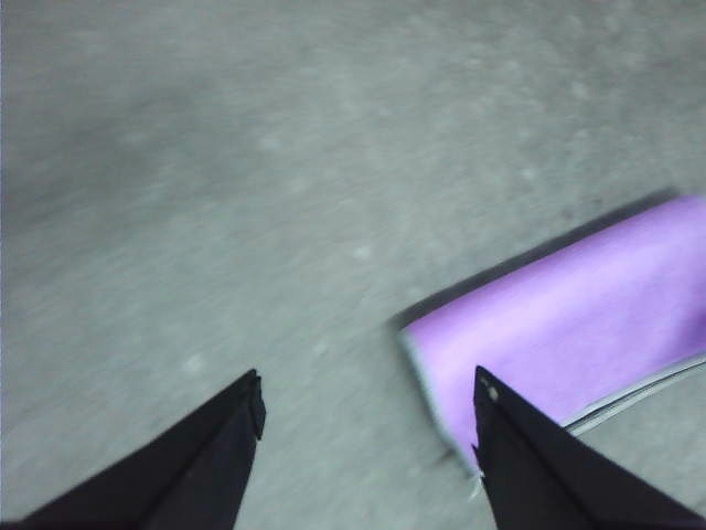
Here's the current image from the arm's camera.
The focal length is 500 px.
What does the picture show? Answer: Two dark gripper fingers are above a grey surface, with a folded purple cloth-like item on the right.
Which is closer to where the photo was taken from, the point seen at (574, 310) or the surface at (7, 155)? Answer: The surface at (7, 155).
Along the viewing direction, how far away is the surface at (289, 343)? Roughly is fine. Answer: 13 in.
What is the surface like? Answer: It is a plain grey surface with lighter mottled patches.
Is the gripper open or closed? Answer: It is open.
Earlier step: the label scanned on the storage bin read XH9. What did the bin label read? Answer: The bin label read XH9.
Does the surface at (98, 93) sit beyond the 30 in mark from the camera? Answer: No.
